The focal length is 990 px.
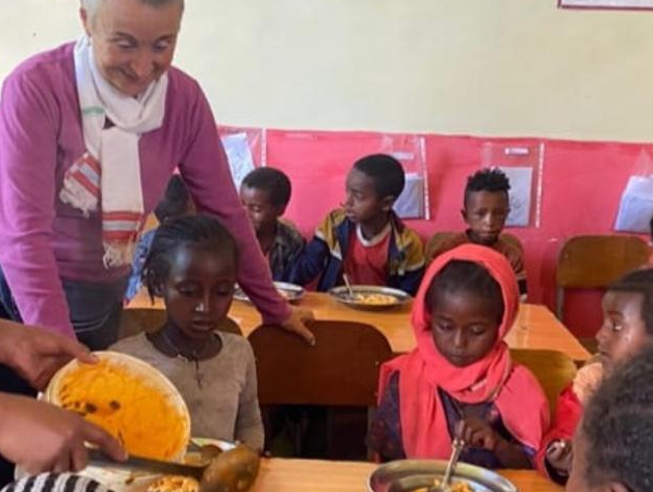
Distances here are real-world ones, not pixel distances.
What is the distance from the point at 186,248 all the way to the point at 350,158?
2.31 metres

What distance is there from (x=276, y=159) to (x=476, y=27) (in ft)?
3.71

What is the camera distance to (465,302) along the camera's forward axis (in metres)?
2.59

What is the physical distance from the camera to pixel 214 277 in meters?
2.57

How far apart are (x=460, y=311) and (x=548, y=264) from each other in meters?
2.41

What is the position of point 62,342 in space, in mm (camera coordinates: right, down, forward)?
(-463, 170, 1730)

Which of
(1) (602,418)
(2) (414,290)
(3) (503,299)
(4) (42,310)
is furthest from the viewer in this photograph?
(2) (414,290)

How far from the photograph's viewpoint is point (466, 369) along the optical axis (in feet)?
8.67

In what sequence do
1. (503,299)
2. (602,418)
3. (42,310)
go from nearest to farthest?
(602,418) → (42,310) → (503,299)

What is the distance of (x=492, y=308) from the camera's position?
2.60 metres

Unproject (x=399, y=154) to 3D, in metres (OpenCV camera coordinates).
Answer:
(0.35, -0.44, 4.77)

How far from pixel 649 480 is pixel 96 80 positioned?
178cm

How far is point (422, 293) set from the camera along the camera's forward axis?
108 inches

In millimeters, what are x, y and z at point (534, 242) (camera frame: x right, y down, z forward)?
(1023, -14, 4857)

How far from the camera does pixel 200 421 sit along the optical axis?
8.51 ft

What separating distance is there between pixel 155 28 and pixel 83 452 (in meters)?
1.26

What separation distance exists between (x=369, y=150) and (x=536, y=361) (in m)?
2.12

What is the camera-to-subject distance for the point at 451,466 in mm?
2052

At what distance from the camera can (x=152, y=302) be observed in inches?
139

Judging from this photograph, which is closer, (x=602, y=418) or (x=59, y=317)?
(x=602, y=418)

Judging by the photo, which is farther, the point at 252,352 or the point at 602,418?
the point at 252,352

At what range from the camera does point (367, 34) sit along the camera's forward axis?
4.67 meters

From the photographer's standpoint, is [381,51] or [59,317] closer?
[59,317]
